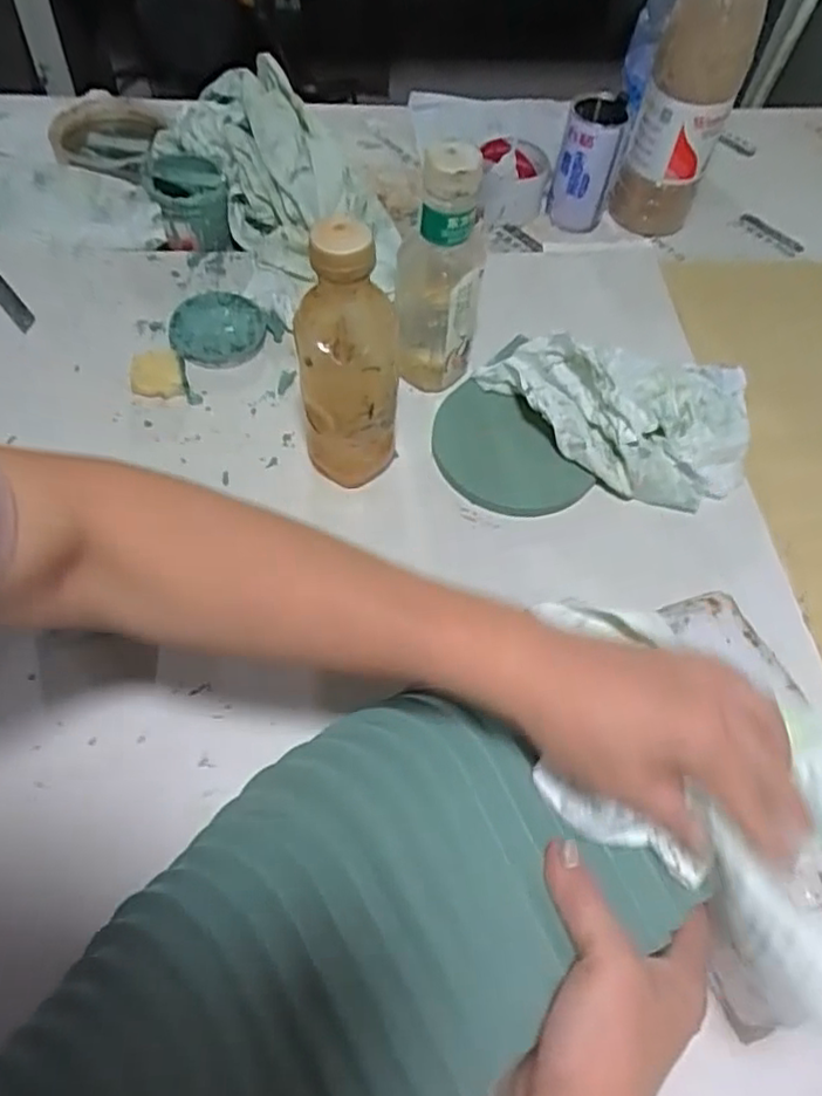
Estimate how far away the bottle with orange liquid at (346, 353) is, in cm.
51.3
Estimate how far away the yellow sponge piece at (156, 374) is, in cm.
62.6
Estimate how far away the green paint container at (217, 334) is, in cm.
67.5
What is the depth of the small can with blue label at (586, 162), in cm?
79.3
